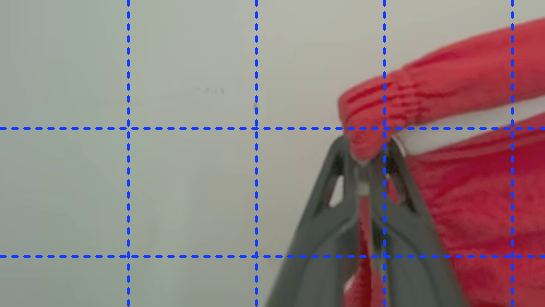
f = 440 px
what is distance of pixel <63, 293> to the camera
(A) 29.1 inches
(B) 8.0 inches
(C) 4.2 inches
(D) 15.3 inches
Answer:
D
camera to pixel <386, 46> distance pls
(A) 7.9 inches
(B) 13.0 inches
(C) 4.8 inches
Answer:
B
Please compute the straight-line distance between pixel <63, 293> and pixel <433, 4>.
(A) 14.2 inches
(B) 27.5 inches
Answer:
A
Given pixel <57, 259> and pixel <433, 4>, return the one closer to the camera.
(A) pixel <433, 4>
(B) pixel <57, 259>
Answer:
A
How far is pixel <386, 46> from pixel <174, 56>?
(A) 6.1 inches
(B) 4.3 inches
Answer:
A
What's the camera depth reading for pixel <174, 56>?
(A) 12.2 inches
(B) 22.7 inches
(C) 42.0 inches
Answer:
A
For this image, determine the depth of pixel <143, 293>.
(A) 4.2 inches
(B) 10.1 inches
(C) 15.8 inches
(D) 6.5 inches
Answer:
C
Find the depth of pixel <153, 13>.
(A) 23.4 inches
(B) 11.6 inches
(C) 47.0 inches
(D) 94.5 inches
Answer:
B
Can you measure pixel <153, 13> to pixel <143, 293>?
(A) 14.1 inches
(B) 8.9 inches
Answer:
B
